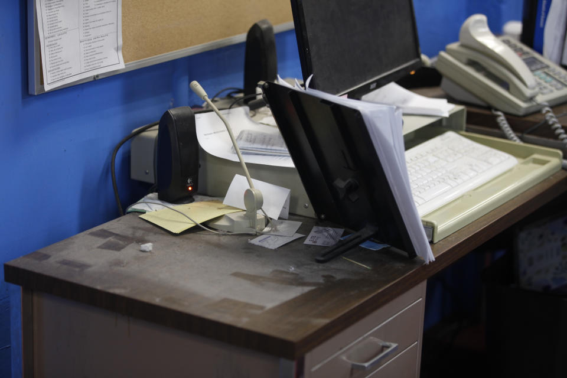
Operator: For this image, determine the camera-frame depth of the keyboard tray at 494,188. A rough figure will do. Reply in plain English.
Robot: I'd say 2.0 m.
